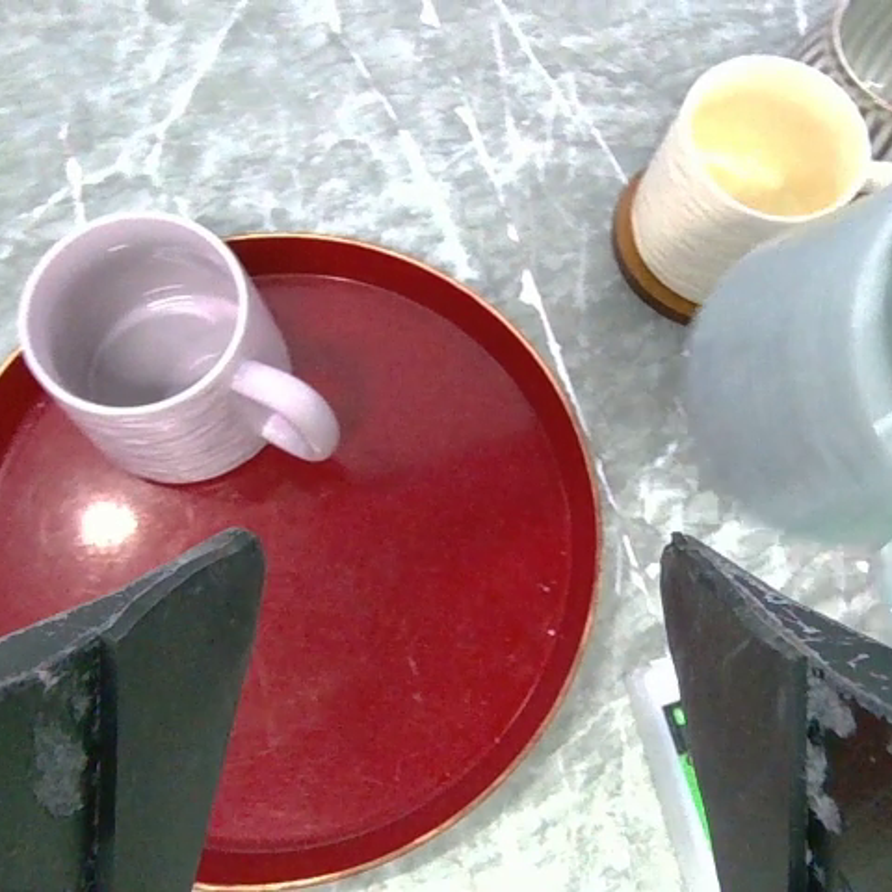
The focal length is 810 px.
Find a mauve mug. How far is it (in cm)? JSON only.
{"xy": [145, 346], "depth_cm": 40.3}
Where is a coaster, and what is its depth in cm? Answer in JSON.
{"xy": [630, 259], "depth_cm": 44.1}
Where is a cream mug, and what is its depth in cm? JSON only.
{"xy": [747, 160], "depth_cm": 41.4}
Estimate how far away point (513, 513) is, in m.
0.401
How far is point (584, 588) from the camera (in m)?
0.377
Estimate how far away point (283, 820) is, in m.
0.351
